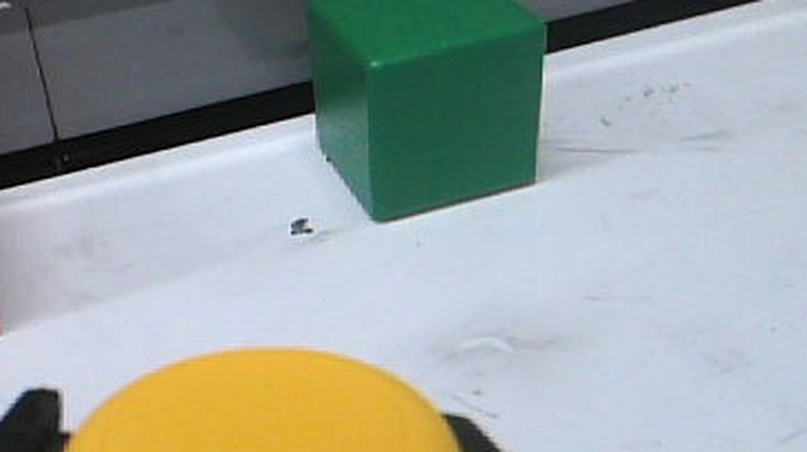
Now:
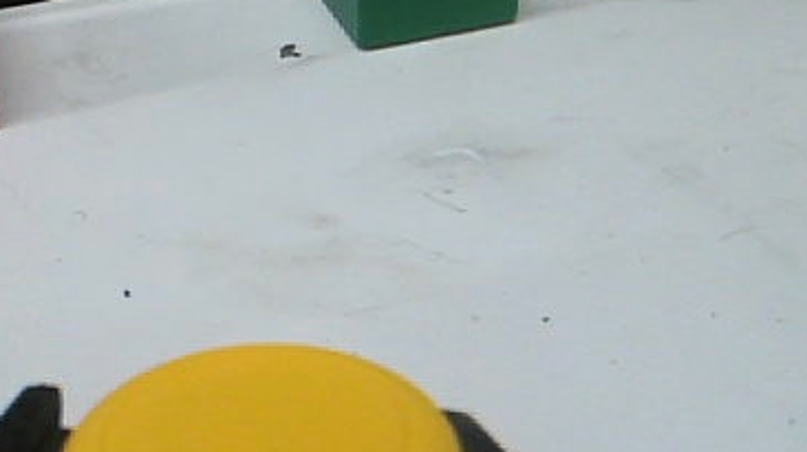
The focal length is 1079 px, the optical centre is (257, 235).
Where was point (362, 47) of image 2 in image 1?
[377, 219]
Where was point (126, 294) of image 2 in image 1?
out of view
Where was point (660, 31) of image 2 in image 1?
[690, 188]
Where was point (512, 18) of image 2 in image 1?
[532, 180]
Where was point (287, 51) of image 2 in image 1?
[299, 227]
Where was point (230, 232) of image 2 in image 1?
out of view
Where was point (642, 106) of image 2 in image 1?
[679, 280]
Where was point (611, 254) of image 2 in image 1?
out of view
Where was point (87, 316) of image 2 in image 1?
out of view
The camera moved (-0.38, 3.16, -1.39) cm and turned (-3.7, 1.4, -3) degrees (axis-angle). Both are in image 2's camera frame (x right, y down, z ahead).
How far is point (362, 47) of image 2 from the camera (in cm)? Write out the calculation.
Same point in image 1: (377, 219)
Lens distortion: small
With the camera's turn undone = (377, 219) rotated by (3.7, -1.4, 3) degrees = (353, 155)
Disparity in y = 155 − 47 = 108 px
Pixels from centre = 155 − 235 = -80 px
Depth = (focal length × move down − pixels from centre × move ahead) ÷ disparity = (1079 × 3.16 − (-80) × (-1.39)) ÷ 108 = (3409.64 − 111.2) ÷ 108 = 3298.44 ÷ 108 = 30.5 cm
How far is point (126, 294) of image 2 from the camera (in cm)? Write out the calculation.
Same point in image 1: out of view, so can't triangulate
Depth by eye ≈ 23.1 cm
